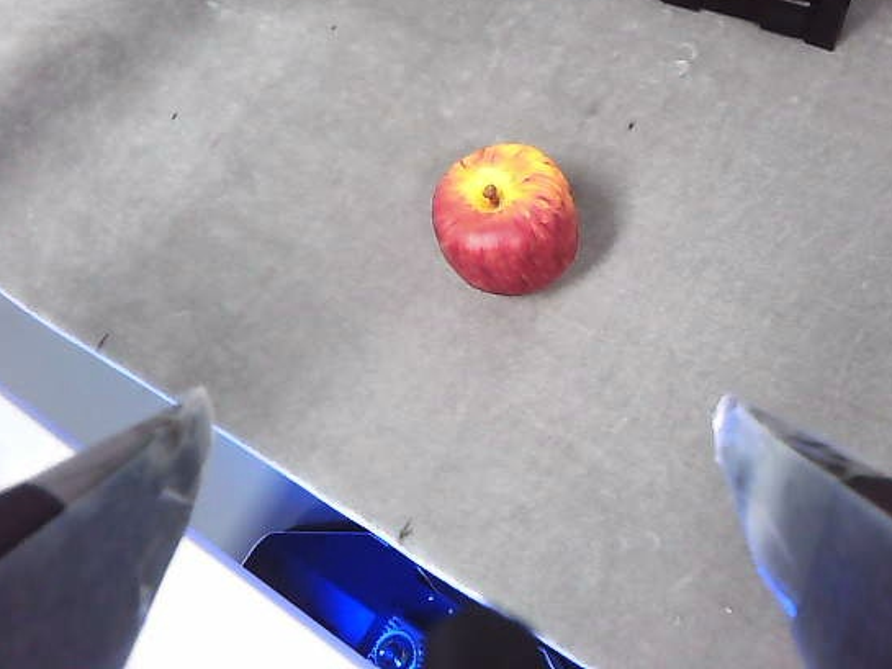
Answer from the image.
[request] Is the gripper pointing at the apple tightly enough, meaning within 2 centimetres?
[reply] no
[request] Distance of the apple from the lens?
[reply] 33.6 centimetres
